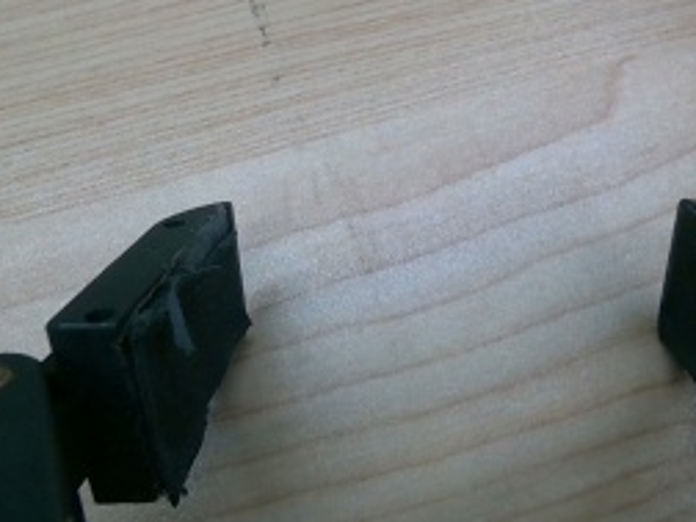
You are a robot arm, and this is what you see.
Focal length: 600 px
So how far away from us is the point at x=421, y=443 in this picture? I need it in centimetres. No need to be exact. approx. 10 cm
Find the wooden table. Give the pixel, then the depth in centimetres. x=451, y=95, 12 cm
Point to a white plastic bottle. I can't see the white plastic bottle here.
